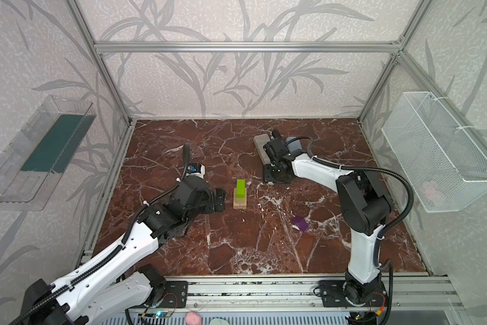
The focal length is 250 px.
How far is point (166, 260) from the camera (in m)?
0.82
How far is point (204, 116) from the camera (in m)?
1.28
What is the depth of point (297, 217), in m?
0.92
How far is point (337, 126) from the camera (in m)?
1.21
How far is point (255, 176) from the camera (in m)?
1.03
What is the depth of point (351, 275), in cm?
66.0
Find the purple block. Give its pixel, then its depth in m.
(299, 221), 0.889 m
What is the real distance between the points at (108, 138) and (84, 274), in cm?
79.7
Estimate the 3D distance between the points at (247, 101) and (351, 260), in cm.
79.3
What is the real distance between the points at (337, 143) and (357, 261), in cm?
63.3
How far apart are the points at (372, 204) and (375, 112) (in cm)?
80.2
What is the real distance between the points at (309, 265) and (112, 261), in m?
0.62
